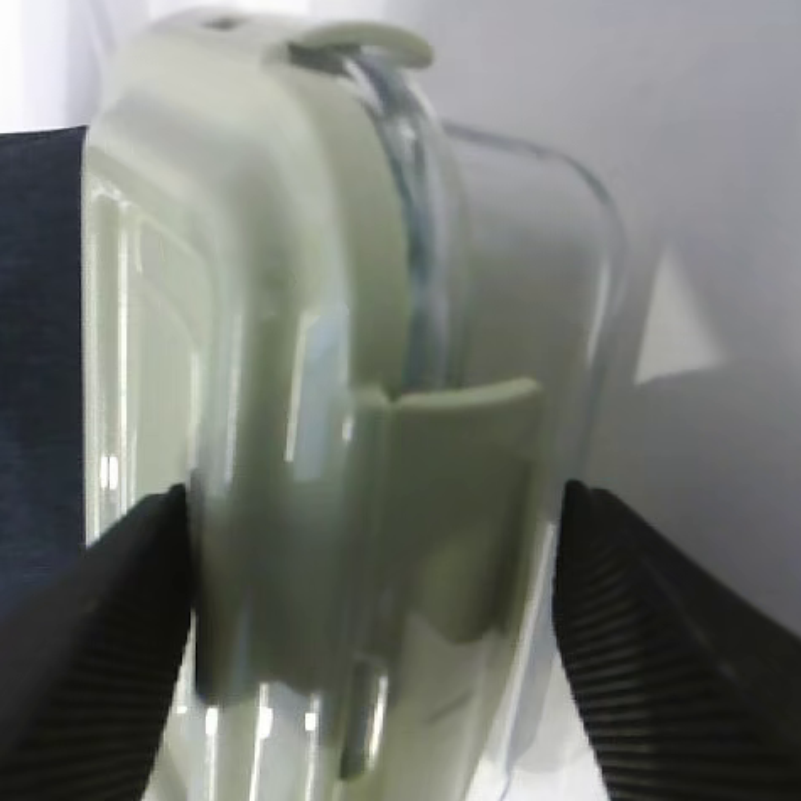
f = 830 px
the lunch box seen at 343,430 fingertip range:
0.039 m
